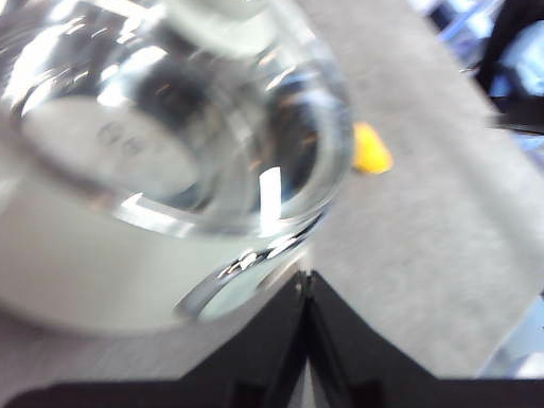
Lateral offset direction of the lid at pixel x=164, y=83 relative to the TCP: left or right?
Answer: To line up with the lid at pixel x=164, y=83, the gripper must shift left.
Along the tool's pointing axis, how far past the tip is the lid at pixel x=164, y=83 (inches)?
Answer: In the gripper's forward direction, the gap from the tips to the lid at pixel x=164, y=83 measures 10.4 in.
